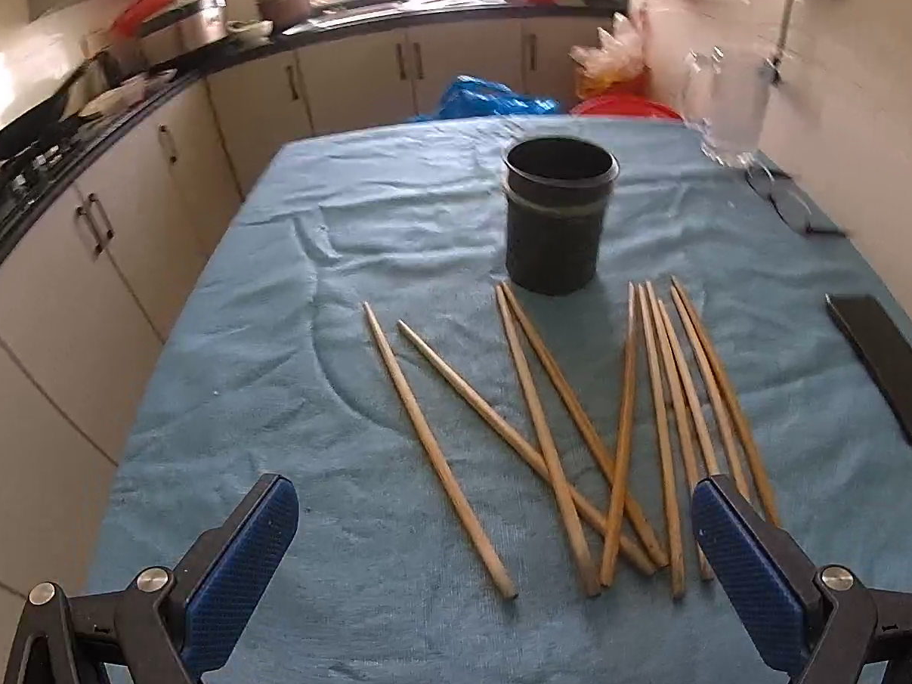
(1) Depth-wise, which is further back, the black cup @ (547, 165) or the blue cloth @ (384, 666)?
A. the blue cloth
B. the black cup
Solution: B. the black cup
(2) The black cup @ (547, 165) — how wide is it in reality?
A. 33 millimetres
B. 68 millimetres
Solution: B. 68 millimetres
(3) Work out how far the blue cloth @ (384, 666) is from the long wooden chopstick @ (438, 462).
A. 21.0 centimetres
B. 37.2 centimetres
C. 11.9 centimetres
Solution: C. 11.9 centimetres
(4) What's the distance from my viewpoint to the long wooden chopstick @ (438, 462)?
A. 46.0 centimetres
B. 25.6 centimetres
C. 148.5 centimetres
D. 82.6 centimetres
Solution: B. 25.6 centimetres
